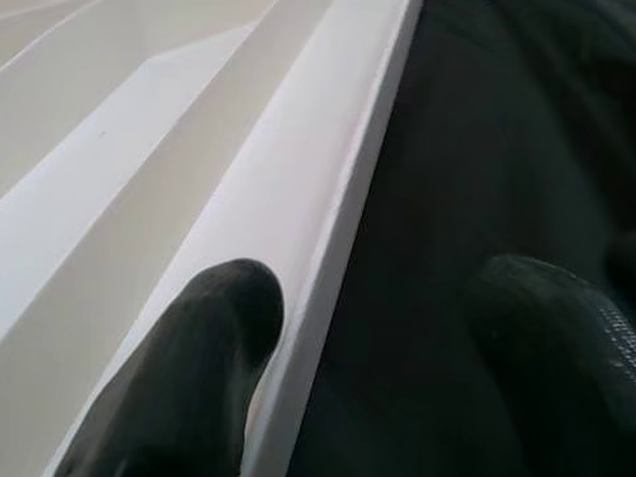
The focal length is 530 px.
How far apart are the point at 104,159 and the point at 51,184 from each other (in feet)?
0.06

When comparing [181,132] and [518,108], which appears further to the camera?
[518,108]

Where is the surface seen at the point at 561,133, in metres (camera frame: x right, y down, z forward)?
(0.097, -0.042, 0.210)

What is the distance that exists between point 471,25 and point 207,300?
0.846 ft

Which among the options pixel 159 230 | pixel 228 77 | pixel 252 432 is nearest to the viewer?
pixel 252 432

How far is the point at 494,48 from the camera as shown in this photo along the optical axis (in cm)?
26.6

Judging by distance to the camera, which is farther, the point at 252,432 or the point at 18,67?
the point at 18,67

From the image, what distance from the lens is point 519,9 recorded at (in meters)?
0.29

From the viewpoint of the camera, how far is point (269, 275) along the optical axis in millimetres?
96

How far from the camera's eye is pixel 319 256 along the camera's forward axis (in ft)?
0.40

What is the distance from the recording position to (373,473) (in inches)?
4.22

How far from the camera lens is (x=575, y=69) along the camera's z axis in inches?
9.72

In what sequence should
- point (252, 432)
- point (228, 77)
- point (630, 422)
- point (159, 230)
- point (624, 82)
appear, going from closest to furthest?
point (630, 422) < point (252, 432) < point (159, 230) < point (228, 77) < point (624, 82)

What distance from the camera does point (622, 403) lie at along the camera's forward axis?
5.8cm

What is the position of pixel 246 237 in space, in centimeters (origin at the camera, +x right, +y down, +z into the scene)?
(-1.9, 0.0, 14.6)

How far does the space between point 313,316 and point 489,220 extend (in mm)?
82

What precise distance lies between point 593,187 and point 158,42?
0.18m

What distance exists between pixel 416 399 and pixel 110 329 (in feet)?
0.23

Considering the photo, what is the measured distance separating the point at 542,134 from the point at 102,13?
176 mm

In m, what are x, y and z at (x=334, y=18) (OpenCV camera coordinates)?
(0.008, -0.101, 0.248)

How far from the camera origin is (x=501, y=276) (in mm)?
86

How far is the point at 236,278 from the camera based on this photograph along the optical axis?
0.09m
